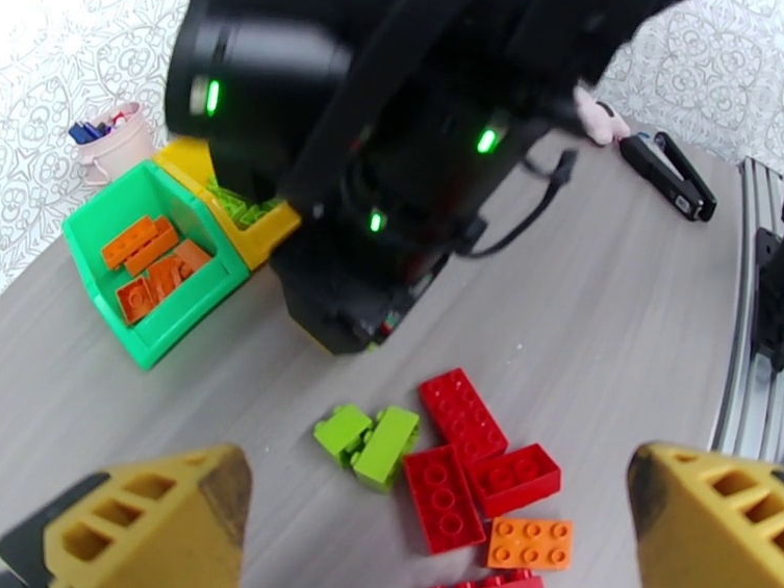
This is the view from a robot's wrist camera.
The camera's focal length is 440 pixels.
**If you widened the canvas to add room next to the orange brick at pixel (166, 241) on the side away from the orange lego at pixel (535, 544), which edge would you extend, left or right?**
left

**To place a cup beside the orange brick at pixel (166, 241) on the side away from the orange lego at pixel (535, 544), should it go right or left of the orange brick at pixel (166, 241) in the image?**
left

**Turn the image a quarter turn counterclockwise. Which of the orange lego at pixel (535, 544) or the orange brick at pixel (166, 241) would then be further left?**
the orange brick

